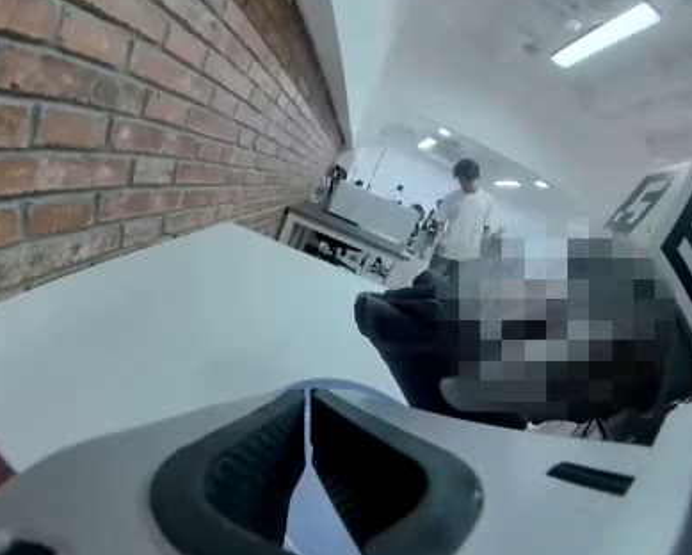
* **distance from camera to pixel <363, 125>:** 272.9cm
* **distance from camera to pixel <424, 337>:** 15.5cm
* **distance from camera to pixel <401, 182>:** 428.0cm
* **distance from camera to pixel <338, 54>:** 76.6cm
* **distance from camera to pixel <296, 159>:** 132.9cm
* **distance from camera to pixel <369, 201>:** 190.1cm
